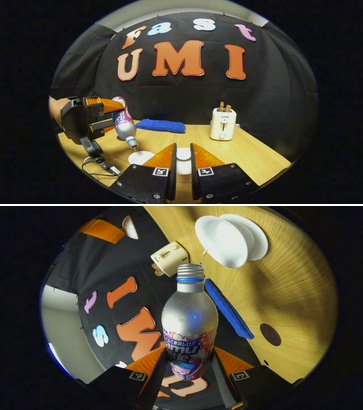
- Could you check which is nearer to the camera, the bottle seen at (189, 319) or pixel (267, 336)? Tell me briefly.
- The bottle seen at (189, 319), it seems.
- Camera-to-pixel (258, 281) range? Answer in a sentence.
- I'd estimate 13.2 cm.
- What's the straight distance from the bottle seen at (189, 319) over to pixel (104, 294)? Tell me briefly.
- Roughly 83.9 cm in a straight line.
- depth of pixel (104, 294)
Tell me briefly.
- Somewhere near 61.9 cm.
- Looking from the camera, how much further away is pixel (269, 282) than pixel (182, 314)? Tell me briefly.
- 2.1 cm farther.
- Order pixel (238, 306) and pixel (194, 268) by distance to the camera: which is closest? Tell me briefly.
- Pixel (194, 268), it seems.
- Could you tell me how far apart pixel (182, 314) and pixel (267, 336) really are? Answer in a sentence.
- I'd say 27.4 cm.
